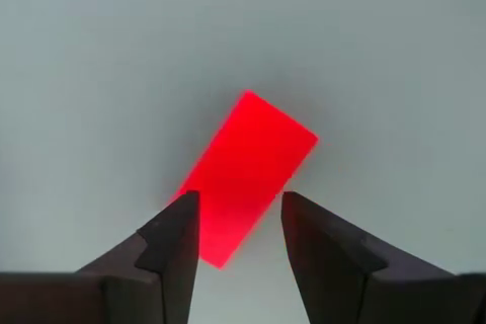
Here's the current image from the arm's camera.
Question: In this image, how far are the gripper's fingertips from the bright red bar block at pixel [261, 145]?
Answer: 23 mm, roughly.

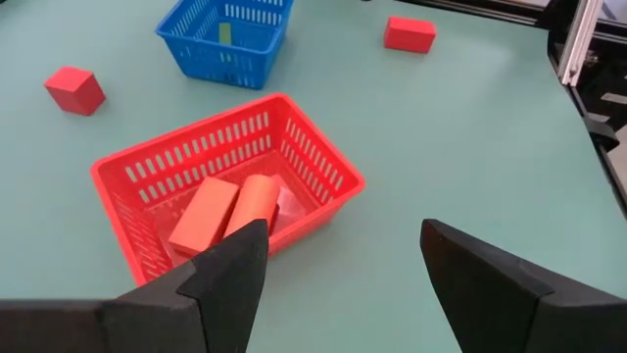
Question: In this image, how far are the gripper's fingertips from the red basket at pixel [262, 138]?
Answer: 197 mm, roughly.

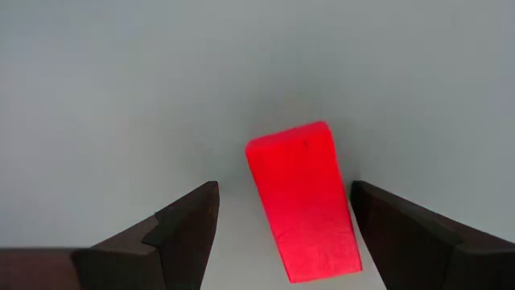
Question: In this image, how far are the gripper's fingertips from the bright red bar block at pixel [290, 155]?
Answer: 24 mm, roughly.

